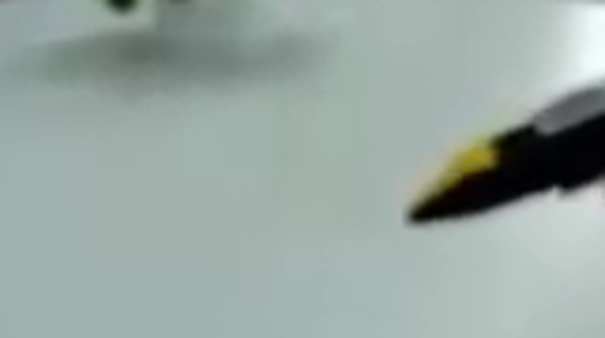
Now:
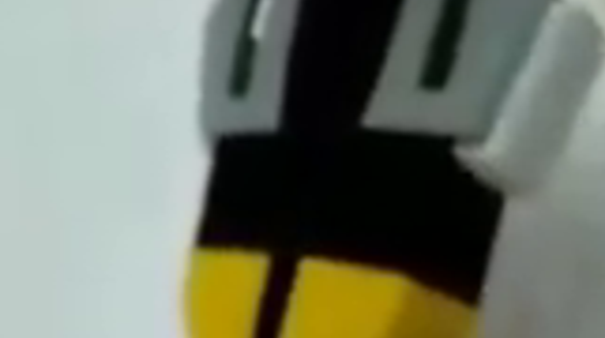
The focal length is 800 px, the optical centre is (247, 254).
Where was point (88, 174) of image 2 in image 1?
out of view
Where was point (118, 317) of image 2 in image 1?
out of view
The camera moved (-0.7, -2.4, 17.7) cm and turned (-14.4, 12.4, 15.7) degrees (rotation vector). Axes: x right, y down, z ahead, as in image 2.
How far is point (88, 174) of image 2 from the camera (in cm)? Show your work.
Same point in image 1: out of view, so can't triangulate
Depth ≈ 24.9 cm
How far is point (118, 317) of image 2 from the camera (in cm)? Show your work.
Same point in image 1: out of view, so can't triangulate
Depth ≈ 20.4 cm
